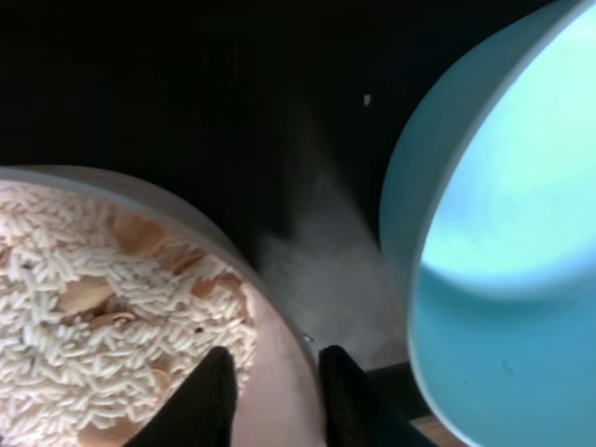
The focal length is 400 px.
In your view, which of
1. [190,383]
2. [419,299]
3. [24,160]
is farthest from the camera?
[419,299]

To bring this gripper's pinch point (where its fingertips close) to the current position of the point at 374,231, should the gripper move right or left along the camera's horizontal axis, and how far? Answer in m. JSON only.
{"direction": "right", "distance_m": 0.030}

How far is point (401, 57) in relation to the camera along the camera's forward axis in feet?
0.35

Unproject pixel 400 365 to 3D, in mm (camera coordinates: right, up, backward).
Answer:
(37, -51, -148)

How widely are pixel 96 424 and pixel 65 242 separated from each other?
55mm

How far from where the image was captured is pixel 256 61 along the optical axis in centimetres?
10.0

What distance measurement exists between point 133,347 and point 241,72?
80 millimetres

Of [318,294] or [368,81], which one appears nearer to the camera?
[368,81]

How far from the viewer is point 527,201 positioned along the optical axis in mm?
128

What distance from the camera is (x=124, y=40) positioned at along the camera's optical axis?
0.09 m

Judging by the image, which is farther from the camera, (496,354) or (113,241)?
(496,354)

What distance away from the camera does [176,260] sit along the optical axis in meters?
0.11

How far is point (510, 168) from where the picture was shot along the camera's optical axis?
0.12 metres

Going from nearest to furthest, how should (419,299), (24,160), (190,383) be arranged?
1. (190,383)
2. (24,160)
3. (419,299)

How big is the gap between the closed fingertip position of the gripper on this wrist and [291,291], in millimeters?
35

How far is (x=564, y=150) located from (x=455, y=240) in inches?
1.57

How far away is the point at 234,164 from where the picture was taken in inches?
4.28

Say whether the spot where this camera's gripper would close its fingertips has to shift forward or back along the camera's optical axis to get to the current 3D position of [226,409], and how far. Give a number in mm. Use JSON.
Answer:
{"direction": "back", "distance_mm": 20}

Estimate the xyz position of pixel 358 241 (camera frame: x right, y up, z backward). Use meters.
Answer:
(0.018, -0.006, -0.125)

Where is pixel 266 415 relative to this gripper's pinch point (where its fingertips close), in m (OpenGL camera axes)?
(-0.002, -0.019, -0.016)

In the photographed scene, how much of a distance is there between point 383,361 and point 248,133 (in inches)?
3.69

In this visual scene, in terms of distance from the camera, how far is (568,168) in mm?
125

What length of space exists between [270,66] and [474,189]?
69mm

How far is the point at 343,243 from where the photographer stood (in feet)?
0.41

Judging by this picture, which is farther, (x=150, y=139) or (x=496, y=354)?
(x=496, y=354)

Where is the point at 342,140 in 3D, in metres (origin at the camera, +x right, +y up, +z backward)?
(0.012, 0.023, -0.112)

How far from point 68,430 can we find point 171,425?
3.03 inches
